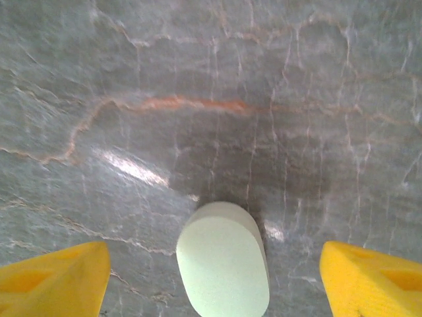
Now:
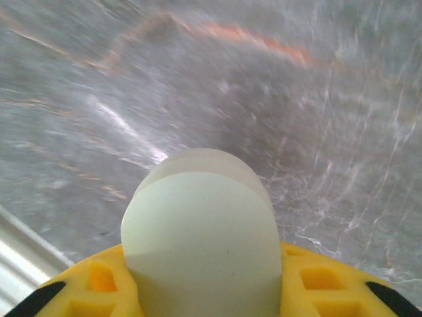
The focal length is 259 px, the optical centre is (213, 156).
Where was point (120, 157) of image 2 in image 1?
[101, 237]
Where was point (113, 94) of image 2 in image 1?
[80, 181]
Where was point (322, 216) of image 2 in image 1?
[308, 254]
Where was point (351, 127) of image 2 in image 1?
[308, 161]
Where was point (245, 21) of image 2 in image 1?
[179, 89]
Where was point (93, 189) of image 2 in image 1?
hidden
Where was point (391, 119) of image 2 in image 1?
[344, 145]
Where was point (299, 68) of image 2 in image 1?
[240, 118]
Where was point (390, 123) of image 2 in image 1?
[344, 149]
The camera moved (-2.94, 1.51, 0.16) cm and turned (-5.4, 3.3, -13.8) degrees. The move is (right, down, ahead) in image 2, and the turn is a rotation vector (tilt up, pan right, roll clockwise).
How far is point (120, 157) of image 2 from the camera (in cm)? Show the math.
Match in image 1: (101, 237)
Lens distortion: small
Without the rotation = (101, 237) rotated by (5.4, -3.3, 13.8) degrees = (72, 182)
Shift in x = 72 - 120 = -48 px
Pixels from centre = 72 - 213 = -141 px
Depth = (focal length * move right - pixels from centre * move ahead) / shift = (259 * (-2.94) - (-141) * 0.16) / (-48) = (-761.46 - (-22.56)) / (-48) = -738.9 / (-48) = 15.4 cm
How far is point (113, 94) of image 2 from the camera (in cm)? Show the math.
Match in image 1: (80, 181)
Lens distortion: small
Without the rotation = (80, 181) rotated by (5.4, -3.3, 13.8) degrees = (61, 122)
Shift in x = 61 - 113 = -52 px
Pixels from centre = 61 - 213 = -152 px
Depth = (focal length * move right - pixels from centre * move ahead) / shift = (259 * (-2.94) - (-152) * 0.16) / (-52) = (-761.46 - (-24.32)) / (-52) = -737.14 / (-52) = 14.2 cm
